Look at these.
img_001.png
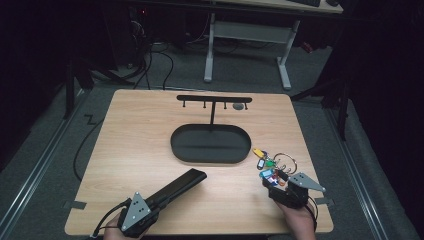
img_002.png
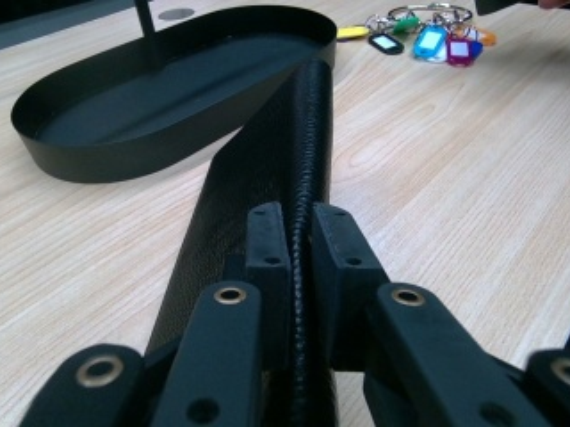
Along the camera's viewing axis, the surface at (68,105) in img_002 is 329 mm out.
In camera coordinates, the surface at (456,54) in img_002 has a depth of 364 mm.
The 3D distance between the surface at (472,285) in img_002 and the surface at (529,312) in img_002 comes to 25 mm.
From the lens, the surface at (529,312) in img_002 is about 181 mm away.
